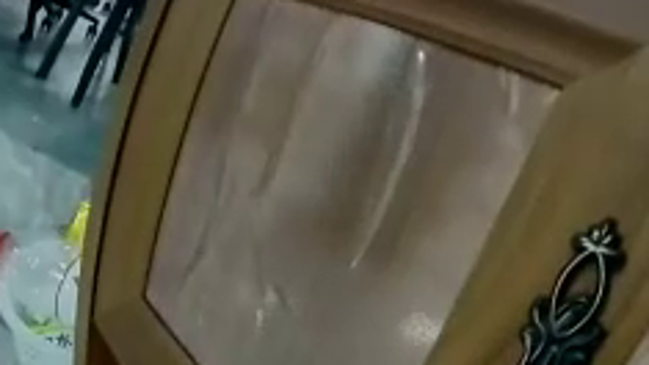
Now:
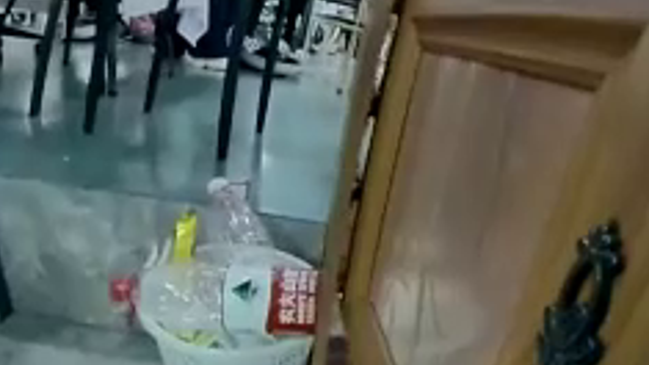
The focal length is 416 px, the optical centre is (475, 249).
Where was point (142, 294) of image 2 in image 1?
[10, 260]
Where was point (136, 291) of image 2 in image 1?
[3, 255]
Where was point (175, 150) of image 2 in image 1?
hidden
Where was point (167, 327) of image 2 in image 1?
[18, 303]
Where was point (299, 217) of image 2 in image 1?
hidden
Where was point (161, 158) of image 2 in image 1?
hidden
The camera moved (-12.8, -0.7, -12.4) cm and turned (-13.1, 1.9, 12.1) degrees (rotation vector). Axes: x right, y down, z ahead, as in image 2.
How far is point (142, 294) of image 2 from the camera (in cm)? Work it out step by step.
Match in image 1: (10, 260)
Lens distortion: too large to triangulate
Depth by eye ≈ 43.2 cm
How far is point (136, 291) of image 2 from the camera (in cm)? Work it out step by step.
Match in image 1: (3, 255)
Lens distortion: too large to triangulate
Depth by eye ≈ 43.0 cm
